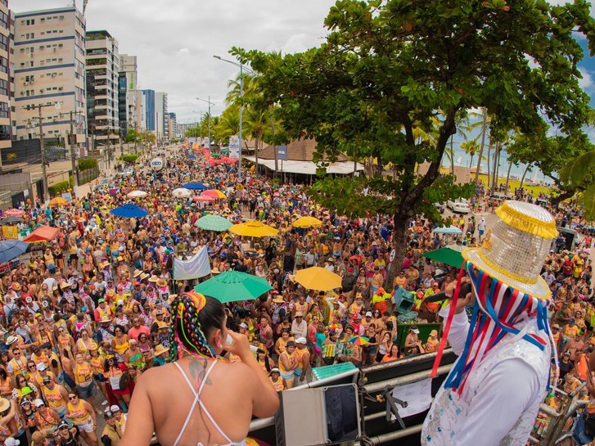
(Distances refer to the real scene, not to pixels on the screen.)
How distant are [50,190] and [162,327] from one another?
34974mm

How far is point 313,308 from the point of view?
10167mm

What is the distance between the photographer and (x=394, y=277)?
12551mm

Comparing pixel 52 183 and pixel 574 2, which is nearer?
pixel 574 2

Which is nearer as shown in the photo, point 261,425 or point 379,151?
point 261,425

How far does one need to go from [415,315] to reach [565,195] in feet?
68.4

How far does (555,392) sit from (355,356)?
5.57m

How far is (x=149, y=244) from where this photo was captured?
52.6ft

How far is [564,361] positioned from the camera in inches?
300

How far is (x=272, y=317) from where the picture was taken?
32.5 ft

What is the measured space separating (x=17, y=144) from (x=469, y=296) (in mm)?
58472

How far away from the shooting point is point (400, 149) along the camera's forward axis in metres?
10.1

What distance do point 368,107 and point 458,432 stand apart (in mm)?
10151

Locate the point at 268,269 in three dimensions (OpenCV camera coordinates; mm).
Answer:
(-1009, 1606, 14471)

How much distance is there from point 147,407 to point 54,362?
688cm

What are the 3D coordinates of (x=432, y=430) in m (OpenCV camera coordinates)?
(0.68, 1.05, 2.12)

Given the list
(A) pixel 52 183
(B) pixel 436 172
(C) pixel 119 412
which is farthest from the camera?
(A) pixel 52 183

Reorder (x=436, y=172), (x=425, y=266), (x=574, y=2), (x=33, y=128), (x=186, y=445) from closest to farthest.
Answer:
(x=186, y=445)
(x=574, y=2)
(x=436, y=172)
(x=425, y=266)
(x=33, y=128)

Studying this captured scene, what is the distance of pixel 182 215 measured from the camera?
21.9 meters

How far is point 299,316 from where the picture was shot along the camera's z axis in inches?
351

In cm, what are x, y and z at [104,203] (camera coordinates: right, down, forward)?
(-1095, -109, 2418)

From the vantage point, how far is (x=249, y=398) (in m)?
1.86

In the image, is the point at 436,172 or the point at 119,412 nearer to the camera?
the point at 119,412
